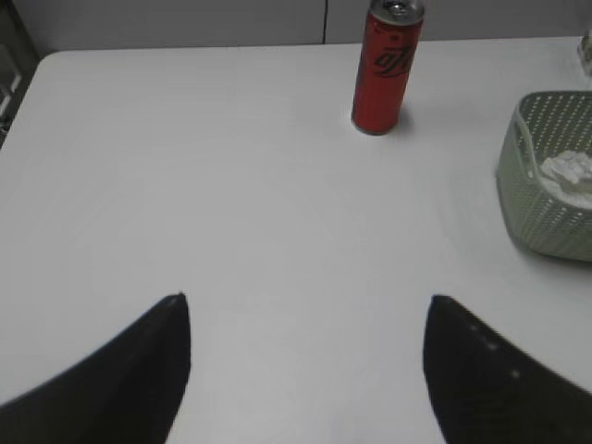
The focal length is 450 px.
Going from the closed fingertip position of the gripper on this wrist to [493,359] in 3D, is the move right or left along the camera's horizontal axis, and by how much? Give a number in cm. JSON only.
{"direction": "right", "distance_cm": 3.4}

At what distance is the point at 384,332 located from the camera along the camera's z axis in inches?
15.29

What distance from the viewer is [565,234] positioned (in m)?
0.371

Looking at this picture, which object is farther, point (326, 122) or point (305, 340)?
point (326, 122)

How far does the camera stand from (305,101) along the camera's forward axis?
21.59 inches

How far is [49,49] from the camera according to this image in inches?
23.48

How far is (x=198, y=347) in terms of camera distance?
1.202 ft

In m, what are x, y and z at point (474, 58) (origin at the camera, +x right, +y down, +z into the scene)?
(0.229, -0.197, 0.598)

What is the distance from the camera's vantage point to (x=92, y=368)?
0.270 ft

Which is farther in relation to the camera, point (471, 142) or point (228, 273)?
point (471, 142)

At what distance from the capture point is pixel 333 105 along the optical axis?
545mm

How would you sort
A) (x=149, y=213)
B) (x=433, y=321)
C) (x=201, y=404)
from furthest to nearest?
1. (x=149, y=213)
2. (x=201, y=404)
3. (x=433, y=321)

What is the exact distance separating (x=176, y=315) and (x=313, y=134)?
428mm

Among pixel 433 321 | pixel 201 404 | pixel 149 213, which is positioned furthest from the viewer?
pixel 149 213

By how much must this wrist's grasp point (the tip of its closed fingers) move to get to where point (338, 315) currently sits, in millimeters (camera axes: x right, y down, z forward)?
(32, 60, 274)

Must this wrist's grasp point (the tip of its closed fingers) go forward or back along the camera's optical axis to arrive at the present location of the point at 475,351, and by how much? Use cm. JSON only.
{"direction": "back", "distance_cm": 3.0}

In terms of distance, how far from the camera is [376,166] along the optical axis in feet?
1.634

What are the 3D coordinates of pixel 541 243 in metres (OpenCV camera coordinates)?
(0.208, 0.030, 0.393)

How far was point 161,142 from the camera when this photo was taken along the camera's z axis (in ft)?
1.626

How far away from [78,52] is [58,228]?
281mm

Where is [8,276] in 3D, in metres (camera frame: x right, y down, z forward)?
(-0.250, 0.058, 0.396)

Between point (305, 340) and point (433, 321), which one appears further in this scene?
point (305, 340)

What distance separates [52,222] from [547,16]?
646 mm

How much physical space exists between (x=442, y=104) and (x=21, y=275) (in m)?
0.479

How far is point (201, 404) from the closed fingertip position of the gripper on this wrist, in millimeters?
259

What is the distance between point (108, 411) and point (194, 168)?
1.366 feet

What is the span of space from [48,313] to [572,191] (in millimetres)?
492
